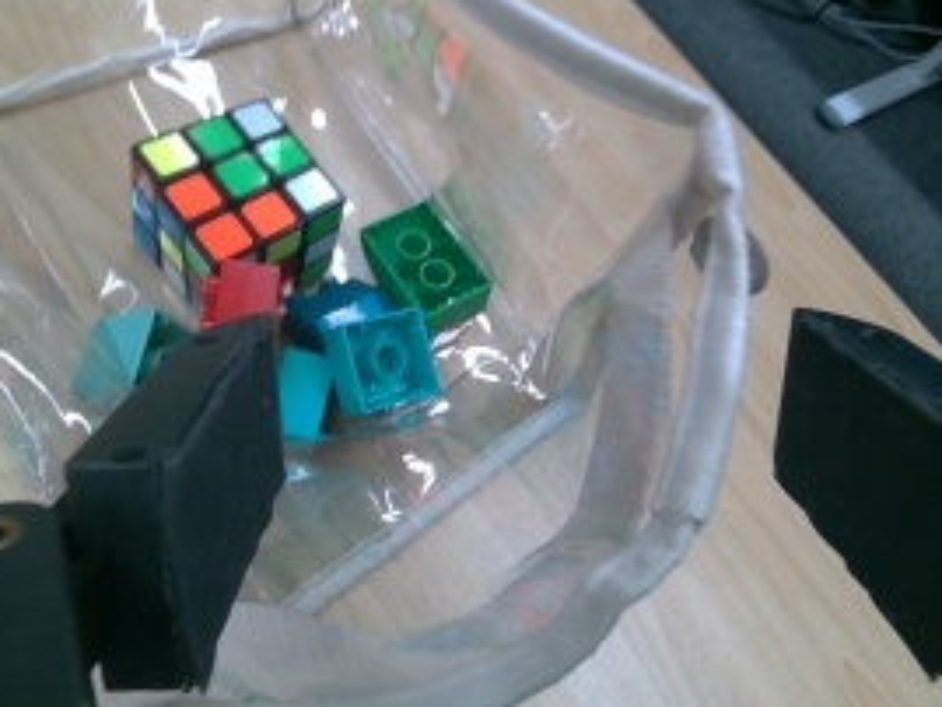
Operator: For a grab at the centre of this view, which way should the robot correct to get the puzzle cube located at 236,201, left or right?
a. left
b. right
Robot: a
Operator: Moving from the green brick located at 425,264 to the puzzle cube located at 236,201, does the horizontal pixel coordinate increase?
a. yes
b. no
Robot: b
